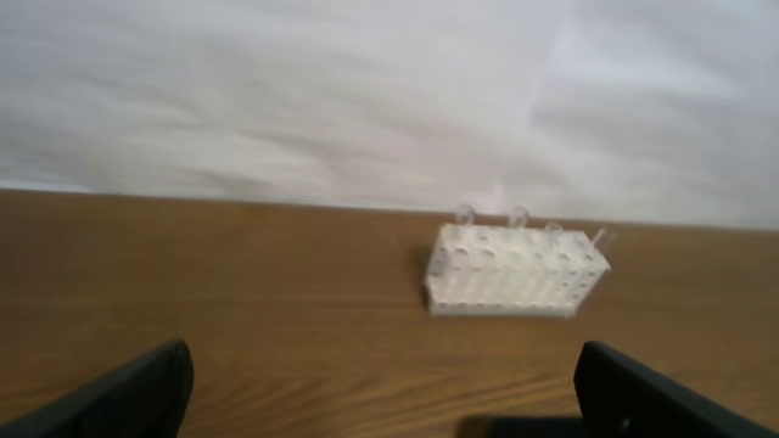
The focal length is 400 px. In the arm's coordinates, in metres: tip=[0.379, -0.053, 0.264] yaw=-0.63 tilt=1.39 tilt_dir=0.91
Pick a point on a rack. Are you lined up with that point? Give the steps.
Rack: pixel (517, 270)
Going straight down, the gripper lands: below the picture
Gap right in the picture ≈ 0.156 m
Gap up in the picture ≈ 0.248 m
Picture right, in the arm's axes = (cos(yaw), sin(yaw)) = (cos(-0.63), sin(-0.63)) = (0.808, -0.589)
Picture up, in the arm's axes = (-sin(yaw), cos(yaw)) = (0.589, 0.808)
Move = gap right × picture right + gap up × picture up = 0.156 × (0.808, -0.589) + 0.248 × (0.589, 0.808) = (0.272, 0.109) m
New position = tip + move = (0.379, -0.053) + (0.272, 0.109) = (0.651, 0.056) m
Distance to move = √(0.272² + 0.109²) = 0.293 m
Lined up (within 0.02 m)? 0.293 ≥ 0.02, so no
